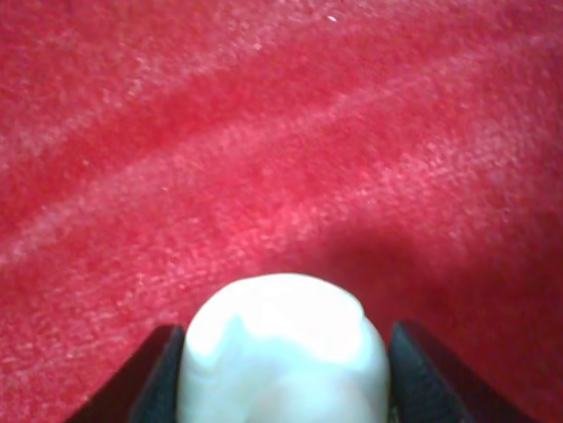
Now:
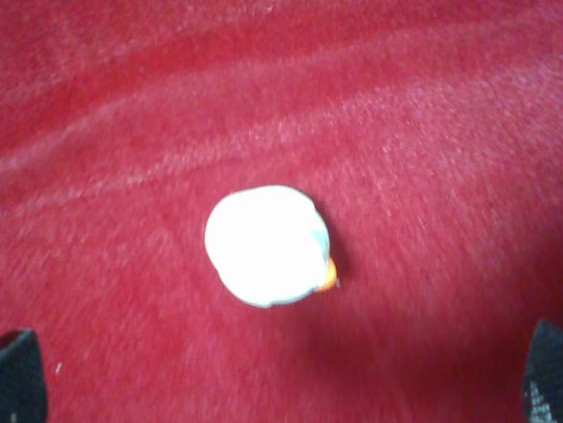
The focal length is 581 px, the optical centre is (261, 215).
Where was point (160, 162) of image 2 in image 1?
[132, 287]
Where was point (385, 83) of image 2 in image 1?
[444, 136]
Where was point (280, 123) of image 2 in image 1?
[294, 213]
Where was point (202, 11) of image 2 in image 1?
[160, 62]
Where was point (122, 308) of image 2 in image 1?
out of view
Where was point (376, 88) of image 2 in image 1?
[432, 145]
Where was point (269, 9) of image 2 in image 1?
[256, 46]
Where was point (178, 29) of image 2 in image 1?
[130, 95]
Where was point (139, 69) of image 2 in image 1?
[83, 162]
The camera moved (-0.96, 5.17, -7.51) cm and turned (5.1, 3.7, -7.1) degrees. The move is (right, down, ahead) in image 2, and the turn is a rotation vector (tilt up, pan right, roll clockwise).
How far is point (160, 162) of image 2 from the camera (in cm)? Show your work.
Match in image 1: (132, 287)
Lens distortion: small
With the camera's turn undone = (132, 287) rotated by (-5.1, -3.7, 7.1) degrees = (78, 322)
Parallax in y = 322 - 162 = 160 px
Pixels from centre = 322 - 215 = 107 px
Depth = (focal length * move down - pixels from centre * move ahead) / parallax = (581 * 5.17 - 107 * (-7.51)) / 160 = (3003.77 - (-803.57)) / 160 = 3807.34 / 160 = 23.8 cm
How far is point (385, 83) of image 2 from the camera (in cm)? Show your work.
Match in image 1: (444, 136)
Lens distortion: small
With the camera's turn undone = (444, 136) rotated by (-5.1, -3.7, 7.1) degrees = (408, 209)
Parallax in y = 209 - 83 = 126 px
Pixels from centre = 209 - 215 = -6 px
Depth = (focal length * move down - pixels from centre * move ahead) / parallax = (581 * 5.17 - (-6) * (-7.51)) / 126 = (3003.77 - 45.06) / 126 = 2958.71 / 126 = 23.5 cm
